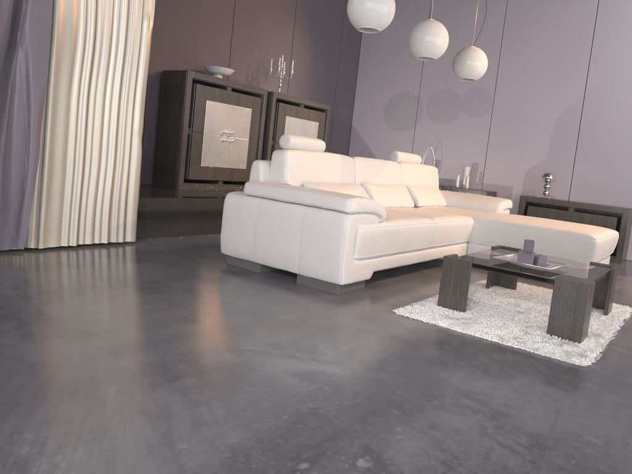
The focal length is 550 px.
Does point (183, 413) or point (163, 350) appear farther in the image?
point (163, 350)

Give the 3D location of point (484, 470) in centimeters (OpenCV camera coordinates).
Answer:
(41, 64, 134)

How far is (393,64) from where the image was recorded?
7416mm

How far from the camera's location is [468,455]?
140 cm

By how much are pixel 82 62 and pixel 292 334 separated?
7.21 ft

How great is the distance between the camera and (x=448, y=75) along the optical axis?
22.8ft

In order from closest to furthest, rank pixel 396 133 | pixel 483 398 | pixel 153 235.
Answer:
pixel 483 398 → pixel 153 235 → pixel 396 133

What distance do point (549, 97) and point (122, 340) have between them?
5.73 metres

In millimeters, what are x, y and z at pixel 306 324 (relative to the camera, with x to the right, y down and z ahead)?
(-41, 495, 2352)

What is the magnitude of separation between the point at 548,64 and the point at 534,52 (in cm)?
23

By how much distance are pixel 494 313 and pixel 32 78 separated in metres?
2.74

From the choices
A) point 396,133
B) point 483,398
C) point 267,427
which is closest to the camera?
point 267,427

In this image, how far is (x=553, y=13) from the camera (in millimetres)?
6213

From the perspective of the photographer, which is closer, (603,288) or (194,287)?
(194,287)

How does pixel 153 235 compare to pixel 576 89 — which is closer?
pixel 153 235

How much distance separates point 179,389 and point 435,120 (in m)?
6.04

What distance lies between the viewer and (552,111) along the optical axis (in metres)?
6.23

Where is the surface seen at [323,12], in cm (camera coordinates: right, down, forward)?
(9, -251, 694)

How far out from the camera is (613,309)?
10.7ft

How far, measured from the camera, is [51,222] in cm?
327

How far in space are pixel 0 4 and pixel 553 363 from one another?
3105mm

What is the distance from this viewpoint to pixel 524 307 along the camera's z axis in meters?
3.07

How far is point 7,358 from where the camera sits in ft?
5.52
